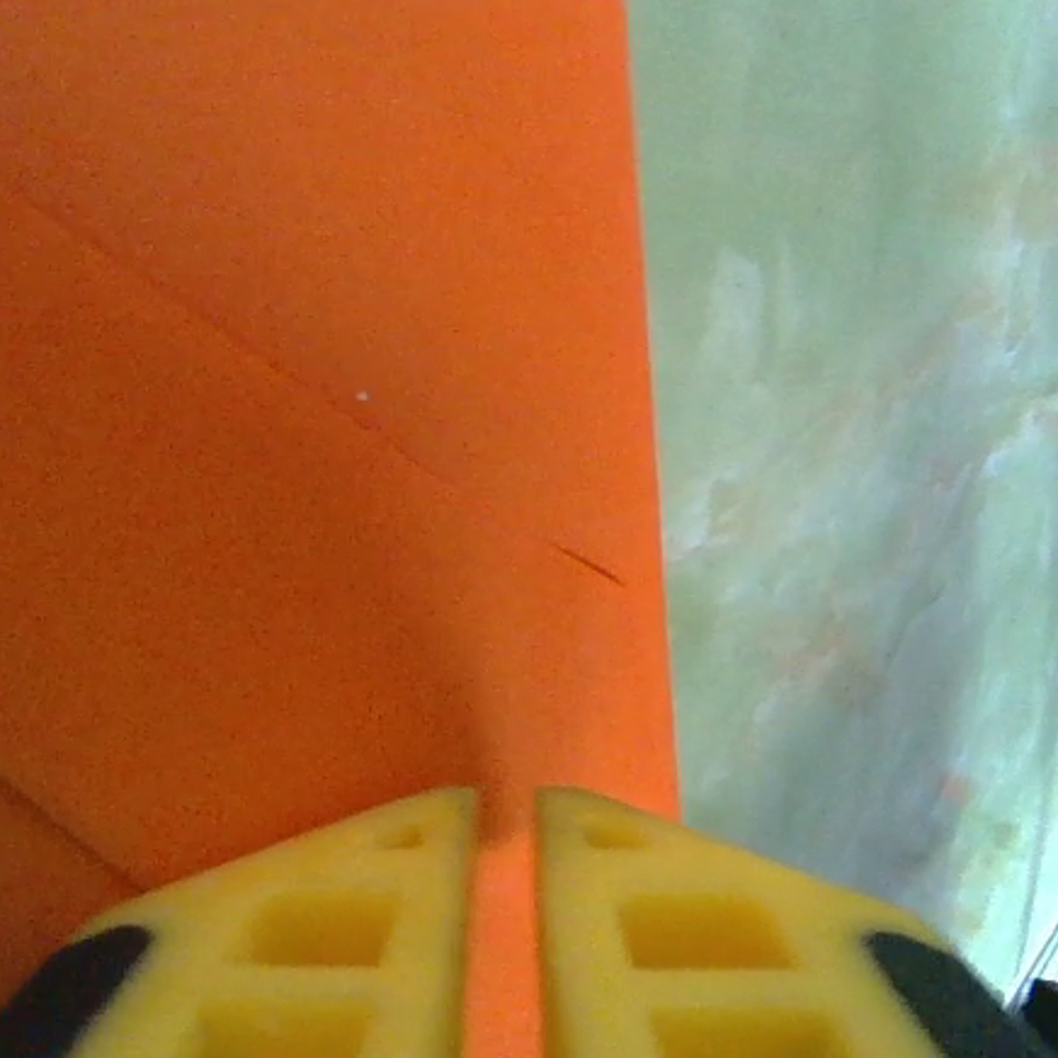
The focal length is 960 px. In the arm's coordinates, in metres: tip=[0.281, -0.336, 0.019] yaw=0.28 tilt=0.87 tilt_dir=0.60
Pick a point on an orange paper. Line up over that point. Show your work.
Orange paper: pixel (188, 440)
Where the gripper would land: (482, 764)
Gap right in the image ≈ -0.029 m
Gap up in the image ≈ 0.039 m
Image right, in the arm's axes = (cos(yaw), sin(yaw)) = (cos(0.28), sin(0.28)) = (0.961, 0.276)
Image up, in the arm's axes = (-sin(yaw), cos(yaw)) = (-0.276, 0.961)
Move = gap right * image right + gap up * image up = -0.029 * (0.961, 0.276) + 0.039 * (-0.276, 0.961) = (-0.039, 0.029) m
Target = tip + move = (0.281, -0.336) + (-0.039, 0.029) = (0.242, -0.307) m
Length of the move = sqrt((-0.039)^2 + 0.029^2) = 0.049 m
Already lined up (within 0.02 m)? 0.049 >= 0.02, so no
